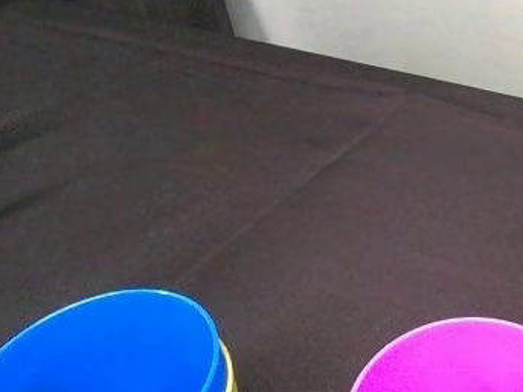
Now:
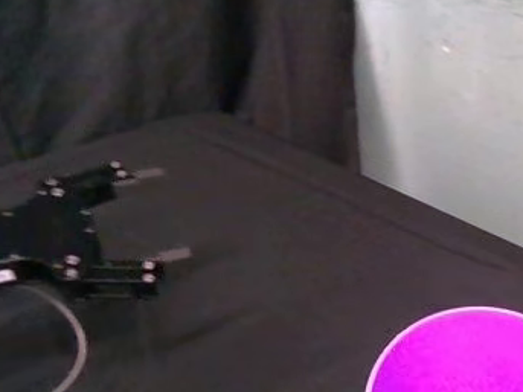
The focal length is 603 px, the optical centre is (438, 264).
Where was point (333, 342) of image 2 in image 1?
[189, 194]
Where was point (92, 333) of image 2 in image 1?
out of view
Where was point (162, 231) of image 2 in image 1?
out of view
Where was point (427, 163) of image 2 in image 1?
[315, 41]
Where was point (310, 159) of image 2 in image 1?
[161, 27]
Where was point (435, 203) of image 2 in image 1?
hidden
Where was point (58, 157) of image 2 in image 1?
out of view
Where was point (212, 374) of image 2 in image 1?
[36, 249]
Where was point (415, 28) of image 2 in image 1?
out of view
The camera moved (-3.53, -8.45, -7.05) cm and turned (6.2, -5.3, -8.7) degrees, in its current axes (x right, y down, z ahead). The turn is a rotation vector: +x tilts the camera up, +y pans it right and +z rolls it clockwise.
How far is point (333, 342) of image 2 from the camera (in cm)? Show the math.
Match in image 1: (189, 194)
Lens distortion: small
Corrected for the turn = (189, 194) rotated by (-6.2, 5.3, 8.7) degrees = (262, 229)
Shift in y = 229 − 342 = -113 px
Pixels from centre = 229 − 264 = -35 px
Depth = (focal length × move down − pixels from centre × move ahead) ÷ shift = (603 × (-8.45) − (-35) × (-7.05)) ÷ (-113) = (-5095.35 − 246.75) ÷ (-113) = -5342.1 ÷ (-113) = 47.3 cm
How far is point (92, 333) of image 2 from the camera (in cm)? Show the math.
Match in image 1: out of view, so can't triangulate
Depth ≈ 47.7 cm
